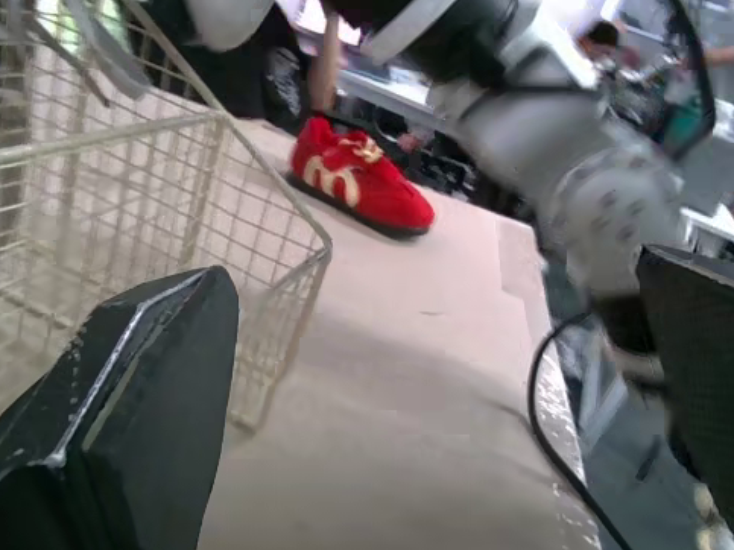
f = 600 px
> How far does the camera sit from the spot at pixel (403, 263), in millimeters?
The spot at pixel (403, 263) sits about 511 mm away.
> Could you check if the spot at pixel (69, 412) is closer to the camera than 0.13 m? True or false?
True.
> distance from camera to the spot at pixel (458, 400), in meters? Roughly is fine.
It's roughly 0.36 m from the lens.
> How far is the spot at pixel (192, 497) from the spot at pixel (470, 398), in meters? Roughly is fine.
That's roughly 0.31 m.
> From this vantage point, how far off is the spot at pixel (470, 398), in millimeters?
369 mm or so.
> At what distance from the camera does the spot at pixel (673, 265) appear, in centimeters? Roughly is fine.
Looks like 9 cm.
